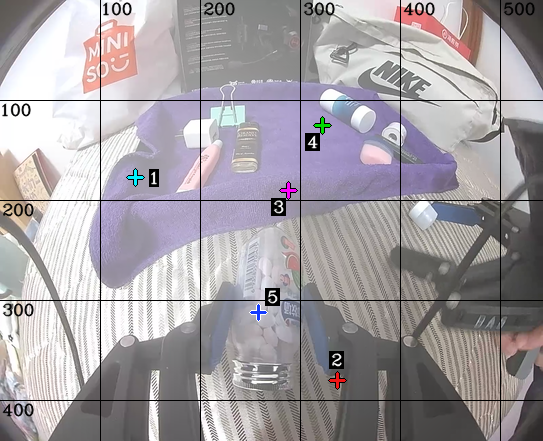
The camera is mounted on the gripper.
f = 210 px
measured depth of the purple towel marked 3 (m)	0.130
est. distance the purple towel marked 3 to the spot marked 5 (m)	0.077
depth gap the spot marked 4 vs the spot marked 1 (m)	0.096
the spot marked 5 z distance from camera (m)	0.089
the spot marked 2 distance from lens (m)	0.095
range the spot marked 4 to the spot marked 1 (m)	0.215
